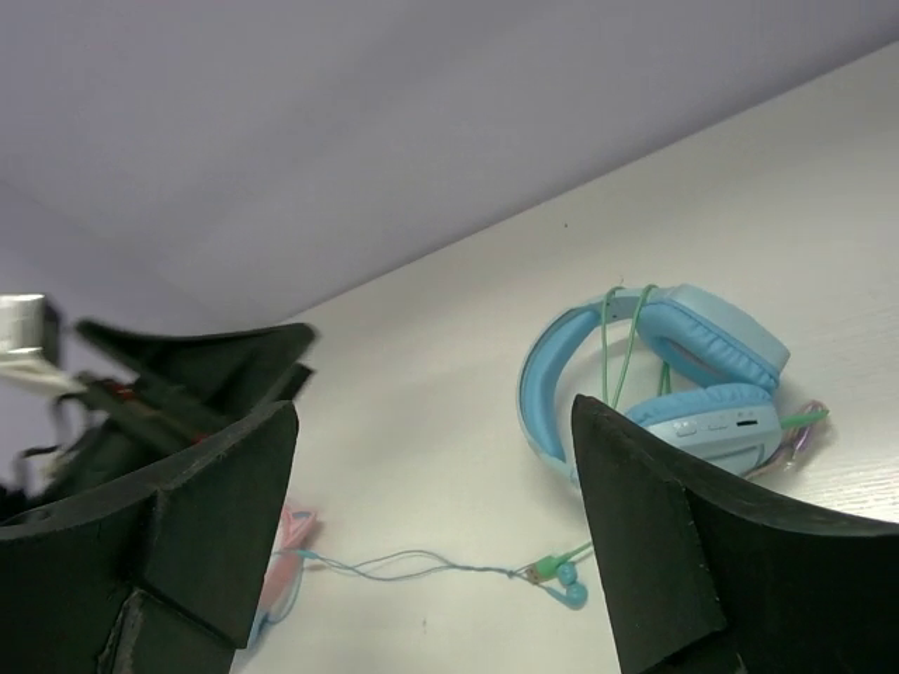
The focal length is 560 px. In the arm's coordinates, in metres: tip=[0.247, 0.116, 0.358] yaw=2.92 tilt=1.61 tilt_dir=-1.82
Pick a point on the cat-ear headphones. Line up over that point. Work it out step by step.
Cat-ear headphones: pixel (725, 421)
Spot straight below the gripper: (764, 662)
Error right in the image ≈ 0.040 m, ignoring height (the point only appears left of the landing spot because of the viewpoint)
Error up in the image ≈ 0.127 m
Image right, in the arm's axes = (cos(yaw), sin(yaw)) = (cos(2.92), sin(2.92)) = (-0.976, 0.220)
Image up, in the arm's axes = (-sin(yaw), cos(yaw)) = (-0.220, -0.976)
Move = error right × image right + error up × image up = 0.040 × (-0.976, 0.220) + 0.127 × (-0.220, -0.976) = (-0.067, -0.115) m
New position = tip + move = (0.247, 0.116) + (-0.067, -0.115) = (0.180, 0.001) m
Length of the move = √((-0.067)² + (-0.115)²) = 0.133 m
Already lined up (within 0.02 m)? 0.133 ≥ 0.02, so no
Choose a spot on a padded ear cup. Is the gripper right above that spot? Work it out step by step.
Padded ear cup: pixel (707, 354)
Spot straight below the gripper: (764, 662)
Error right in the image ≈ 0.046 m, ignoring height (the point only appears left of the landing spot because of the viewpoint)
Error up in the image ≈ 0.183 m
Image right, in the arm's axes = (cos(yaw), sin(yaw)) = (cos(2.92), sin(2.92)) = (-0.976, 0.220)
Image up, in the arm's axes = (-sin(yaw), cos(yaw)) = (-0.220, -0.976)
Move = error right × image right + error up × image up = 0.046 × (-0.976, 0.220) + 0.183 × (-0.220, -0.976) = (-0.085, -0.168) m
New position = tip + move = (0.247, 0.116) + (-0.085, -0.168) = (0.162, -0.052) m
Length of the move = √((-0.085)² + (-0.168)²) = 0.188 m
Lined up (within 0.02 m)? 0.188 ≥ 0.02, so no
